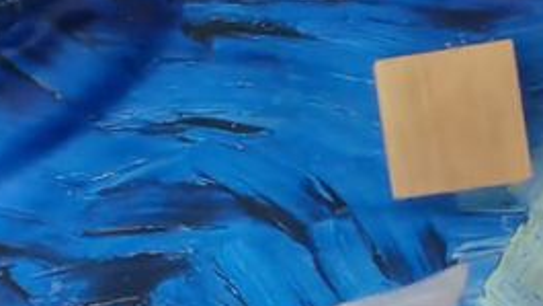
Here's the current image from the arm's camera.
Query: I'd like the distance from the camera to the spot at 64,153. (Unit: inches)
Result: 18.0 in
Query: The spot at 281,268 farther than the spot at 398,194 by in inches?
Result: 2.4 in
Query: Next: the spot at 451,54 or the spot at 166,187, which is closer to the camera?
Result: the spot at 451,54
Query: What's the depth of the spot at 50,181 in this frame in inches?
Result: 18.1 in
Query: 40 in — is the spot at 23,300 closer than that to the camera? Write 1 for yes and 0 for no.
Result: 1
